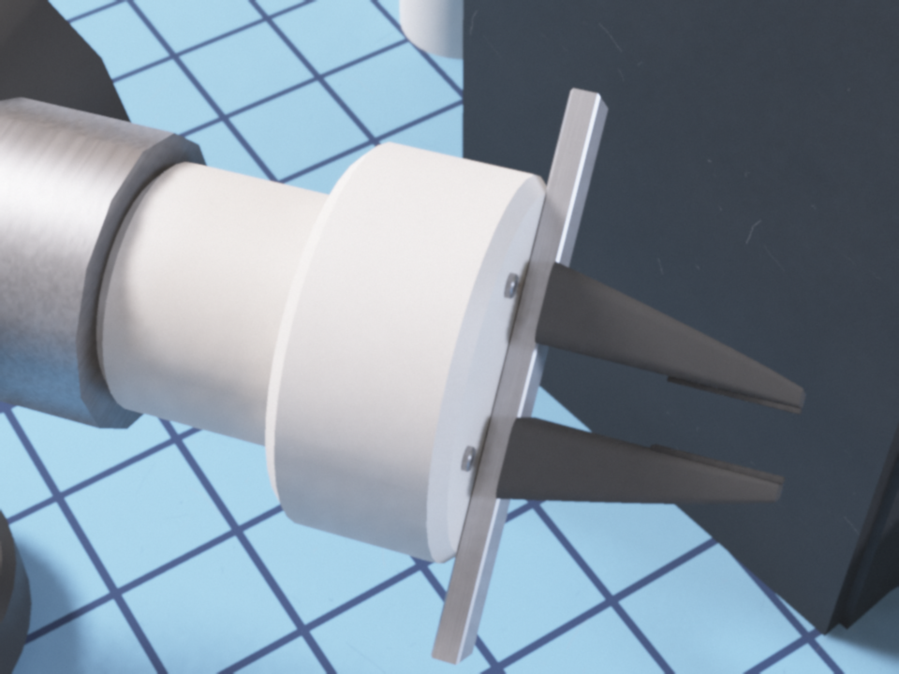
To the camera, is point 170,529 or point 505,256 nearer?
point 505,256

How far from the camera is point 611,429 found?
634 mm

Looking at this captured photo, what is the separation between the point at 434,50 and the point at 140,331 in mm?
471

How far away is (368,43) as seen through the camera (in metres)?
0.79

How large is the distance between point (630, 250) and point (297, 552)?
167 millimetres

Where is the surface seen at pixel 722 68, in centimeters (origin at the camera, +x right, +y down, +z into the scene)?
(7.6, -7.5, 47.1)

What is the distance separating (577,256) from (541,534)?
0.347 feet

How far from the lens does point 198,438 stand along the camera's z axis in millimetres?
646

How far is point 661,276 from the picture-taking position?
55.1 cm

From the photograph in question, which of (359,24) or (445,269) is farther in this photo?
(359,24)

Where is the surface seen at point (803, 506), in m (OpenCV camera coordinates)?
(0.117, 0.056, 0.558)

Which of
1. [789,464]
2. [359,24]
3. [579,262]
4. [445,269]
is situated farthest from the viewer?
[359,24]

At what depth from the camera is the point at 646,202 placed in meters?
0.54

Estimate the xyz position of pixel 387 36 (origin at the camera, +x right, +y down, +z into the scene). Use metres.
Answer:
(-0.029, -0.141, 0.792)

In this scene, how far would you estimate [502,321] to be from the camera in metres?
0.33

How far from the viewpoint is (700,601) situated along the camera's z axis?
23.66 inches

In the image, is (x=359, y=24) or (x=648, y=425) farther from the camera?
(x=359, y=24)

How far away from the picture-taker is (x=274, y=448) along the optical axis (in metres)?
0.32

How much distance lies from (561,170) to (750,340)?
21.1 cm

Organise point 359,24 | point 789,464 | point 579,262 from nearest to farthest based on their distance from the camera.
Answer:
point 789,464
point 579,262
point 359,24

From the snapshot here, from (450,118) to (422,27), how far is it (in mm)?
50

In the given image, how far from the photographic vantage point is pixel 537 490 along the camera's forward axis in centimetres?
32.9

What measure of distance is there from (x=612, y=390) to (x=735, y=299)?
0.10 m
